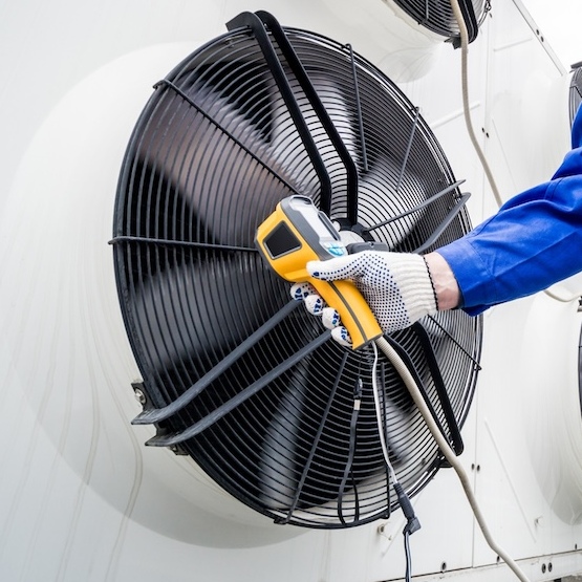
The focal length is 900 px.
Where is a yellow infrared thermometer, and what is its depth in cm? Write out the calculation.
Pixel: (310, 244)
Endpoints: (276, 208), (372, 339)
Size in the image = √((372 - 276)² + (339 - 208)²) = 162 px
True size ≈ 22.2 cm
Distance = focal length · true size / size in the image = 900 · 22.2 / 162 = 123.3 cm
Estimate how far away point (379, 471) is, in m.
1.498
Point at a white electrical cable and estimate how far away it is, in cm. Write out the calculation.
Pixel: (381, 417)
Endpoints: (372, 342), (392, 482)
Size in the image = √((392 - 372)² + (482 - 342)²) = 141 px
True size ≈ 20.3 cm
Distance = focal length · true size / size in the image = 900 · 20.3 / 141 = 129.6 cm
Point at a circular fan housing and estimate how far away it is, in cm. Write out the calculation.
Pixel: (248, 315)
Endpoints: (248, 17), (319, 524)
Size in the image = √((319 - 248)² + (524 - 17)²) = 512 px
True size ≈ 76.4 cm
Distance = focal length · true size / size in the image = 900 · 76.4 / 512 = 134.3 cm
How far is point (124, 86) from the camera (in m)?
1.367
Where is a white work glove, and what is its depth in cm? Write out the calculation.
Pixel: (378, 286)
Endpoints: (292, 288), (433, 288)
Size in the image = 433 - 292 = 141 px
True size ≈ 19.5 cm
Distance = focal length · true size / size in the image = 900 · 19.5 / 141 = 124.5 cm
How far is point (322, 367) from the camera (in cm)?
141.9
